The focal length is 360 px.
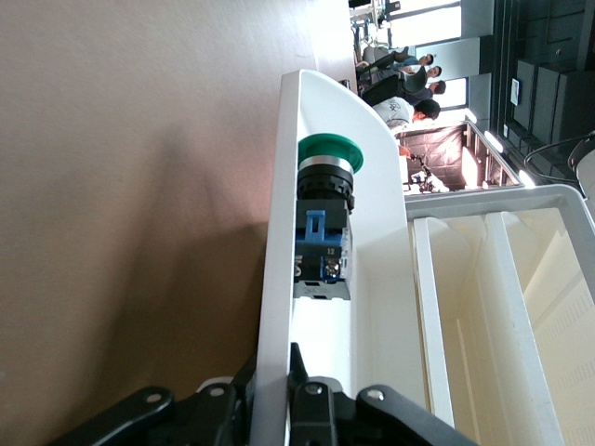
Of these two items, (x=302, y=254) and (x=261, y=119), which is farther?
(x=261, y=119)

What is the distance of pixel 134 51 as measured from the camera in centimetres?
19.1

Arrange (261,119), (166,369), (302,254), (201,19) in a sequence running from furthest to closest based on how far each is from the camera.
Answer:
(261,119) > (201,19) > (166,369) > (302,254)

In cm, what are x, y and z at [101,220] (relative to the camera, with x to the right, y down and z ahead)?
(-9.0, -0.3, 16.3)

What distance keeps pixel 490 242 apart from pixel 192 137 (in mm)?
276

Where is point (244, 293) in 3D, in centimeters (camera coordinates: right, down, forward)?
(-4.6, 5.5, 30.0)

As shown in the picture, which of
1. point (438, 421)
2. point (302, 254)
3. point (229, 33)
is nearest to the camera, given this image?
point (438, 421)

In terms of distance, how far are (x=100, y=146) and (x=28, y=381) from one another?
100 millimetres

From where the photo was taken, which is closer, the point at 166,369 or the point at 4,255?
the point at 4,255

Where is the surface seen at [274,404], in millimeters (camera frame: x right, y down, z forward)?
(-9, 62, 125)

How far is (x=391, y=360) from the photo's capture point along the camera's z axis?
0.306 meters

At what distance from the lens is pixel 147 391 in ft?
0.382

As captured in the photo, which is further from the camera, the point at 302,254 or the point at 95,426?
the point at 302,254

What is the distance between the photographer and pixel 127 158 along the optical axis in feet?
0.596

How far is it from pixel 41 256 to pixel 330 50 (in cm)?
84.4

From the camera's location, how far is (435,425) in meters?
0.097

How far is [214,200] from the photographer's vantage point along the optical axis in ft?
0.865

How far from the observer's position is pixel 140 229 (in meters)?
0.187

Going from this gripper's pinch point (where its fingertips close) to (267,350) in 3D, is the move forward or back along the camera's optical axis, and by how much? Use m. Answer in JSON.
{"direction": "back", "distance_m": 0.029}

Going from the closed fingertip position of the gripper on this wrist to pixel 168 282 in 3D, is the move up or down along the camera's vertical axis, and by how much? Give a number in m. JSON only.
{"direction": "up", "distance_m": 0.031}

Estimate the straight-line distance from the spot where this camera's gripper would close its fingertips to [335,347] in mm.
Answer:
118

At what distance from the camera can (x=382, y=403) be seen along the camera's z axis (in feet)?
0.349

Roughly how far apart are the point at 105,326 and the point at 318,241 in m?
0.104

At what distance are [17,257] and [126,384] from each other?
7.9 cm

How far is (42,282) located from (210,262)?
12.3cm

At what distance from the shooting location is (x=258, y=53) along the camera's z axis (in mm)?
376

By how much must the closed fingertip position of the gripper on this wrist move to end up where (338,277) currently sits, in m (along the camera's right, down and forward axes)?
(0.028, -0.039, 0.001)
